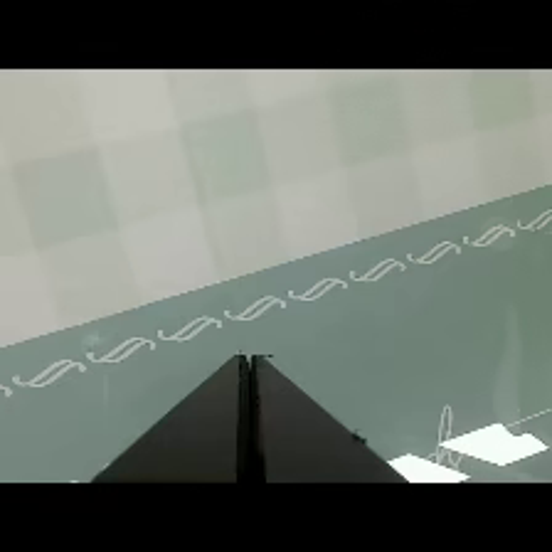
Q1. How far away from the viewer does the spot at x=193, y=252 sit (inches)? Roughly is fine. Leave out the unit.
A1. 11

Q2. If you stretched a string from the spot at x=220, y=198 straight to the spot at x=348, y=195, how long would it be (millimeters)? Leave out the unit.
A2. 67

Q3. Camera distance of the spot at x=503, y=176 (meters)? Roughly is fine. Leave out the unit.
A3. 0.33

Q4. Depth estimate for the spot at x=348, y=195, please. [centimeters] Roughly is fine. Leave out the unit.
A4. 31

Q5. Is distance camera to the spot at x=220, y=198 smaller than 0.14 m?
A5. No.

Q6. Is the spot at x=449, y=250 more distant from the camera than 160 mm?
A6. Yes.

